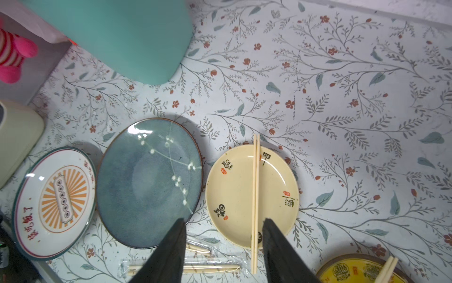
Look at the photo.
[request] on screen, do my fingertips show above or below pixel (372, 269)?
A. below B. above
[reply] B
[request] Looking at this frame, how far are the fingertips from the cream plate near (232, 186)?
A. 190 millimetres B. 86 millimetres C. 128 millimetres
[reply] A
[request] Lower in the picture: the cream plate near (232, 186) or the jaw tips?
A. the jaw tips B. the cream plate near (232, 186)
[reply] A
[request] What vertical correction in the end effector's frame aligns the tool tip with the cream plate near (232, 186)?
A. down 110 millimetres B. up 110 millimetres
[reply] A
